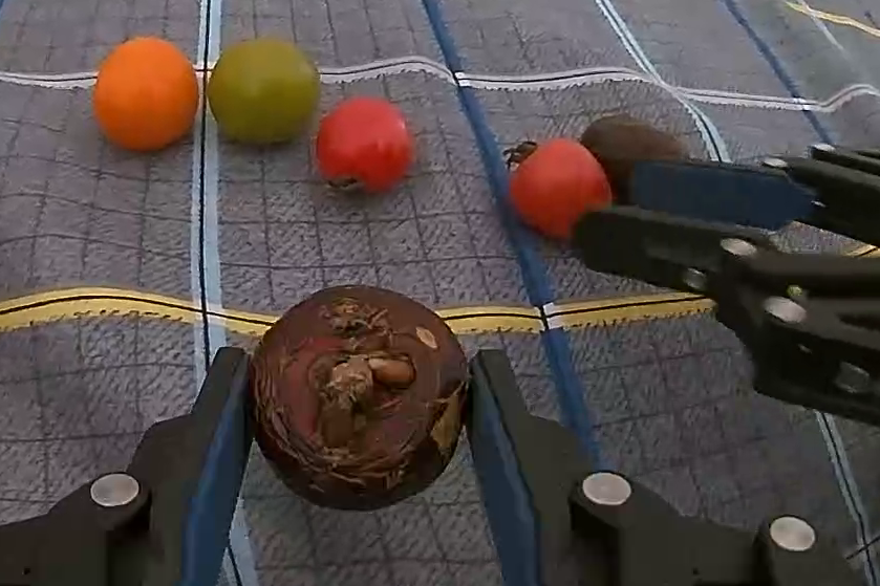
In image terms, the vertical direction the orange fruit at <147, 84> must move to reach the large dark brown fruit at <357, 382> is down.
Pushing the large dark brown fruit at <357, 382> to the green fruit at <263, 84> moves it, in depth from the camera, farther
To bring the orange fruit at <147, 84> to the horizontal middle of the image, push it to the right.
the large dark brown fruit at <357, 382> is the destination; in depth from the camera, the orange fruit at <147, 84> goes closer
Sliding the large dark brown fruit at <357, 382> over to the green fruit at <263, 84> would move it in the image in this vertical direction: up.
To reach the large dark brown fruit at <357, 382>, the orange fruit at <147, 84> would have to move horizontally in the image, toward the right.
